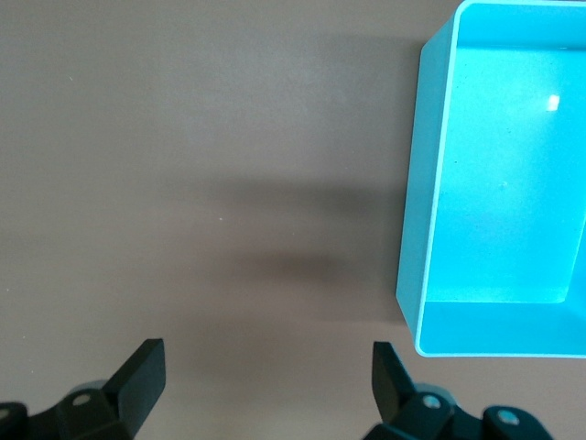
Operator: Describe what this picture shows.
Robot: An empty bright blue plastic bin sits on a plain grey-brown surface at the upper right, with two black gripper fingers reaching in from the bottom edge.
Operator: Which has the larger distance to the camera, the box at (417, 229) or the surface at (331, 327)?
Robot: surface at (331, 327)
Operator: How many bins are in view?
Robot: There is one bin in view.
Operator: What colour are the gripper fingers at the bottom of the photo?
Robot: The gripper fingers are black.
